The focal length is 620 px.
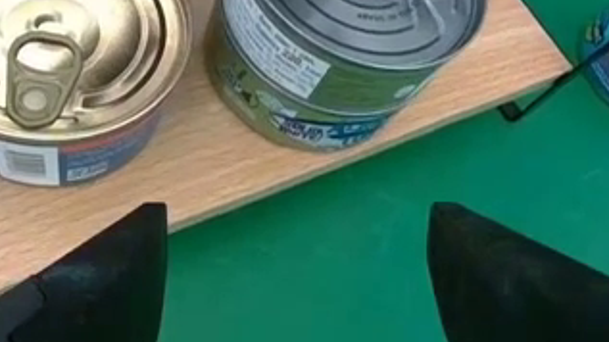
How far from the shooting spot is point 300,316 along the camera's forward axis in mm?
264

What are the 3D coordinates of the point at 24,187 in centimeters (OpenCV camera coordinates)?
(-9.3, 0.6, 19.8)

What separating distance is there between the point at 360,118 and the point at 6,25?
0.390ft

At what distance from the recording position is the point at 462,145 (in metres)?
0.33

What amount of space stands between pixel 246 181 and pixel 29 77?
8.8cm

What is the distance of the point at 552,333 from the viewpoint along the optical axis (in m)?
0.08

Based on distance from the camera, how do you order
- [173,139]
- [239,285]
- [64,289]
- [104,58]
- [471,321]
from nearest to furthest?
[64,289], [471,321], [104,58], [173,139], [239,285]

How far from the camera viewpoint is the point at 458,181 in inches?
12.53

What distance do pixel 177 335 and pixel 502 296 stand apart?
180 mm

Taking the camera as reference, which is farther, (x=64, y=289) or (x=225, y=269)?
(x=225, y=269)

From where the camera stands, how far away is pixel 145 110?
180 millimetres

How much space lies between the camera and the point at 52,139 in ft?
0.55

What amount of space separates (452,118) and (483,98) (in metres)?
0.02

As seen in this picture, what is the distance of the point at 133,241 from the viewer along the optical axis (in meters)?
0.09

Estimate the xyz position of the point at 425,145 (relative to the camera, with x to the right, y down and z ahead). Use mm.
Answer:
(59, -13, 321)

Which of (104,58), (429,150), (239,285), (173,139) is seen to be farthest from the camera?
(429,150)

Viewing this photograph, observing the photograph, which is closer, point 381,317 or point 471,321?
point 471,321

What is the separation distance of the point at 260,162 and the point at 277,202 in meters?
0.05

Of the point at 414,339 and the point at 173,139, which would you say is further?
the point at 414,339

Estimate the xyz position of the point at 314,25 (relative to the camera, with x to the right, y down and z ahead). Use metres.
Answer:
(0.002, -0.043, 0.185)

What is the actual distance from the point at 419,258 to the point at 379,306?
0.03 meters

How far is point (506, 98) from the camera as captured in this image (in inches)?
11.66

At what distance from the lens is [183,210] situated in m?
0.22
